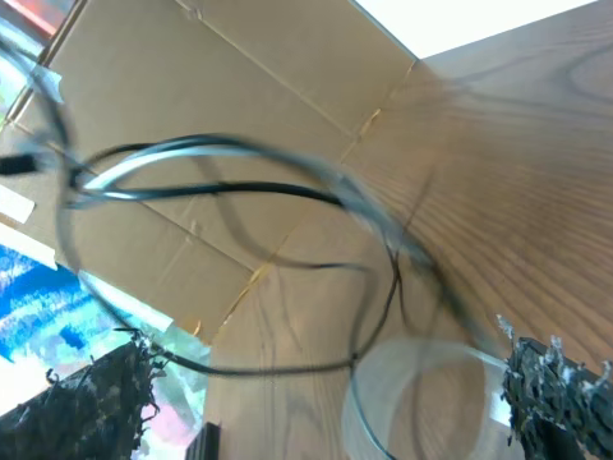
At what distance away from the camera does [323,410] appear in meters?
0.429

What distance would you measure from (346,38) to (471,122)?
0.452 metres

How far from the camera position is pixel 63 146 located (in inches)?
33.41

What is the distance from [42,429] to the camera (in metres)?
0.067

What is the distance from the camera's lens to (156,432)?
1.064 metres

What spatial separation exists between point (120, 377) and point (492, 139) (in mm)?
461

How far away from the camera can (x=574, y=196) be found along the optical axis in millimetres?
309

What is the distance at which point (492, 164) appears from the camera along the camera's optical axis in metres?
0.427

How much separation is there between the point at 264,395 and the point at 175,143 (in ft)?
1.821

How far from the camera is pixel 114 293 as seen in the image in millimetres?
948

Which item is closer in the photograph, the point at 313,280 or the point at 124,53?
the point at 313,280

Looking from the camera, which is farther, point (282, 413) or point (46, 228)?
point (46, 228)

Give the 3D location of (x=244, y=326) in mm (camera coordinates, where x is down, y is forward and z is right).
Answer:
(192, 833, -123)

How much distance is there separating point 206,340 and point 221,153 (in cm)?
45.0

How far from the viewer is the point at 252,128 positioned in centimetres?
88.7

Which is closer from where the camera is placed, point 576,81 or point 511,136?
point 576,81

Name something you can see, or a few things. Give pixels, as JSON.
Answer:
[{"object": "cables", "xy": [247, 187]}]

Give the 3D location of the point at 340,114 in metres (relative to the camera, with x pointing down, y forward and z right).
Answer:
(-0.253, 0.902, 0.075)
